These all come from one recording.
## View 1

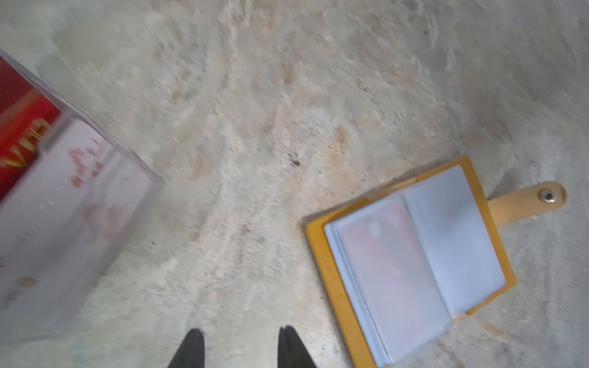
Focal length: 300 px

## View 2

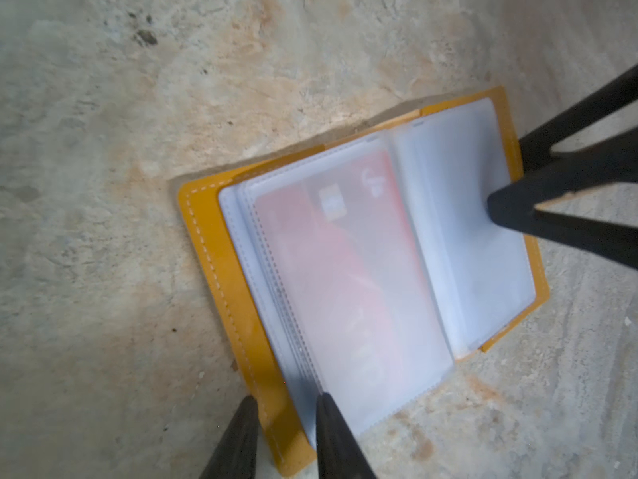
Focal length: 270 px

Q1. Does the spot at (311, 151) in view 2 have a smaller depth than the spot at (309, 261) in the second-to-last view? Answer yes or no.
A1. Yes.

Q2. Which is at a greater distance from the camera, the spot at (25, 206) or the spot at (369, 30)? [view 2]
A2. spot at (369, 30)

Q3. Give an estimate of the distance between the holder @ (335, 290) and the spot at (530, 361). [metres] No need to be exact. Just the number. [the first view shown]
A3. 0.18

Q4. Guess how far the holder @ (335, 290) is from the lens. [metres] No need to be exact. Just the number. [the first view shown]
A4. 0.22

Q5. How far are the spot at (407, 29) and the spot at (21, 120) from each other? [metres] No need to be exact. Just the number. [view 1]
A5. 0.30

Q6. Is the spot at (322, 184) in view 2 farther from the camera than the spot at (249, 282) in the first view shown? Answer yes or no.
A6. No.

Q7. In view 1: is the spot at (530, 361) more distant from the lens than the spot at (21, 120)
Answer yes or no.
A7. Yes.

